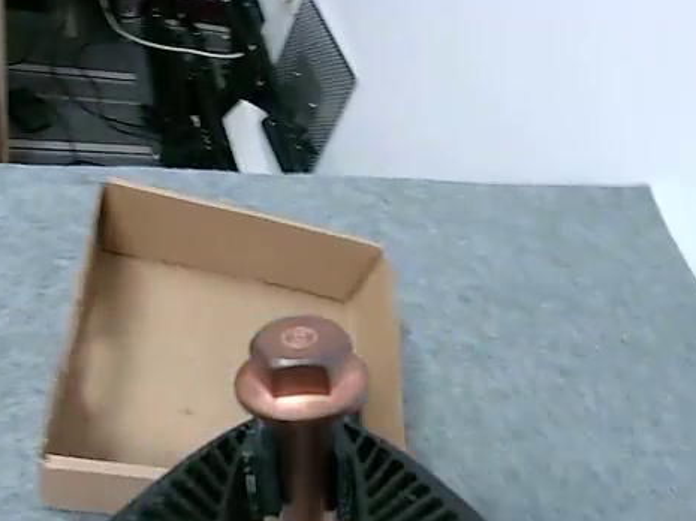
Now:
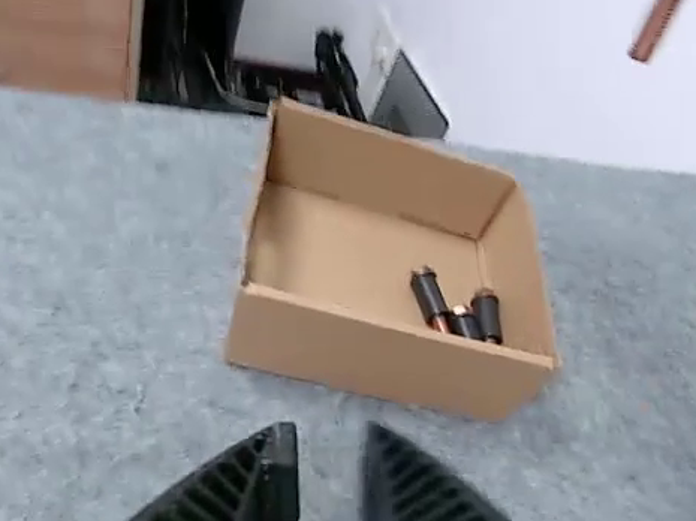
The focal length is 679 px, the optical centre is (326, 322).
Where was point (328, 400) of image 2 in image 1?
out of view
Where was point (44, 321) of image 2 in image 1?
out of view
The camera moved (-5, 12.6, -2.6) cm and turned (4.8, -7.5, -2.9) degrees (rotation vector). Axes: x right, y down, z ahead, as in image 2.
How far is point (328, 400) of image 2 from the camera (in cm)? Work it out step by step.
In image 1: out of view, so can't triangulate
Estimated depth ≈ 39.7 cm
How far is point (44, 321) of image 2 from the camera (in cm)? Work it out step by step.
In image 1: out of view, so can't triangulate
Estimated depth ≈ 39.4 cm
